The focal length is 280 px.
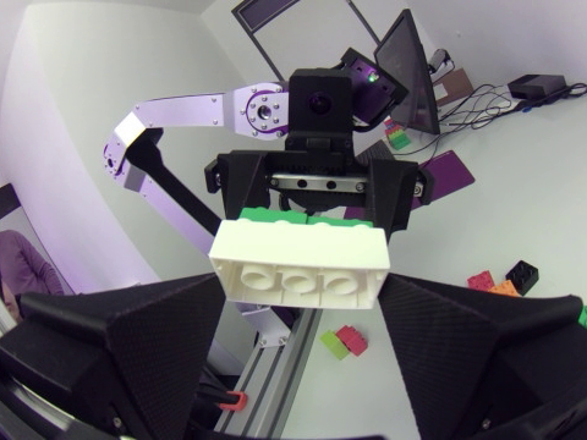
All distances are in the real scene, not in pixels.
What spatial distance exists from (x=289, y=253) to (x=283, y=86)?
0.654 ft

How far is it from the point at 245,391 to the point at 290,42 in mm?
2683

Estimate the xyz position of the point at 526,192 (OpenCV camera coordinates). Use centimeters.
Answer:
(39.3, -4.1, 34.8)

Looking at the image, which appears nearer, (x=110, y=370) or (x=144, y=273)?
(x=110, y=370)

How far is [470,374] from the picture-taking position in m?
0.050

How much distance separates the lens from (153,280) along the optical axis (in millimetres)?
1173

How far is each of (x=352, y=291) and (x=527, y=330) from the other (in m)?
0.070

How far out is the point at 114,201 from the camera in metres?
1.061

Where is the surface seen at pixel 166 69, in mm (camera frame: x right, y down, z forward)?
(-909, -1048, 1608)

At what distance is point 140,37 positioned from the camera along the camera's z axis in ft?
4.713

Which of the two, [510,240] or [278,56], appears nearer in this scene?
[510,240]

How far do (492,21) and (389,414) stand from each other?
4.657 ft

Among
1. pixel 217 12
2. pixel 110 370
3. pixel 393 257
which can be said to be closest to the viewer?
pixel 110 370

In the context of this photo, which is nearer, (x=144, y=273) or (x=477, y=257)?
(x=477, y=257)

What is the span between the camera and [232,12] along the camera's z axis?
218.2cm

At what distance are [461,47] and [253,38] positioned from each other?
1.898 metres

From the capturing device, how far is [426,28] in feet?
5.641

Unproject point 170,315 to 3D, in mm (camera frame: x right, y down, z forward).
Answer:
(-35, 28, 71)

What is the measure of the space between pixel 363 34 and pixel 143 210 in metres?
2.224

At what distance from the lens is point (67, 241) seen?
1262mm

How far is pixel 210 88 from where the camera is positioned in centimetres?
198.8

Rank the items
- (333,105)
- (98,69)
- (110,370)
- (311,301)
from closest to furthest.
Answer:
(110,370), (311,301), (333,105), (98,69)

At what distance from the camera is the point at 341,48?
2123mm
